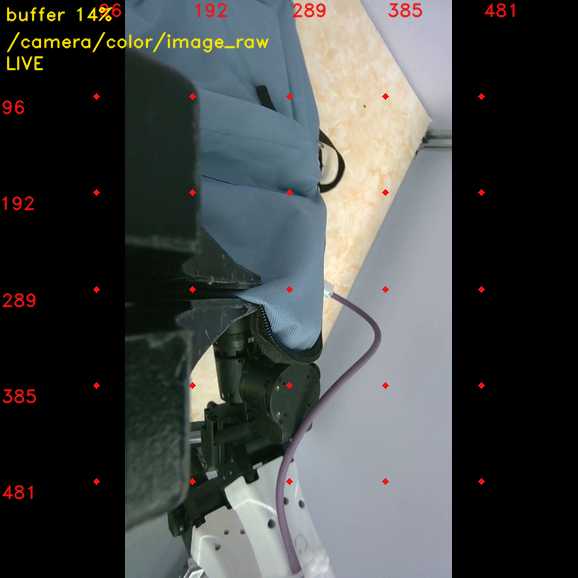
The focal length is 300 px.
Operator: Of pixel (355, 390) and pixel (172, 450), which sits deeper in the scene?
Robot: pixel (355, 390)
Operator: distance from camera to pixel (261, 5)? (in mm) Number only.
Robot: 318
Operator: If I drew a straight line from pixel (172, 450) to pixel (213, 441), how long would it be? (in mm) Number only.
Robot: 287
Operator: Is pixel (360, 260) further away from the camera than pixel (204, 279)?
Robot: yes
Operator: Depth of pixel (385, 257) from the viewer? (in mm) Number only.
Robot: 678
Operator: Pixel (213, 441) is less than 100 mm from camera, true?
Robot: no
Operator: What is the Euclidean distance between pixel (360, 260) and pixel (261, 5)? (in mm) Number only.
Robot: 436
